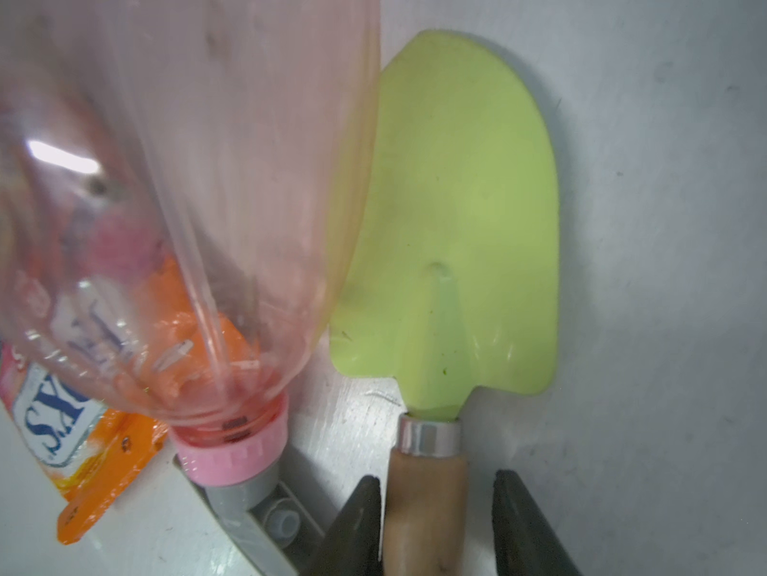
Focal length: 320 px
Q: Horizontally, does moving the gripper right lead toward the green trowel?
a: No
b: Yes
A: b
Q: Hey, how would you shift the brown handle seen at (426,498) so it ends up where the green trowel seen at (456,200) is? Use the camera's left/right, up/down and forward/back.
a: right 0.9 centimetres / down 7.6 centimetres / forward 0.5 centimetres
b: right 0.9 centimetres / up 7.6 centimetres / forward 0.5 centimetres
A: b
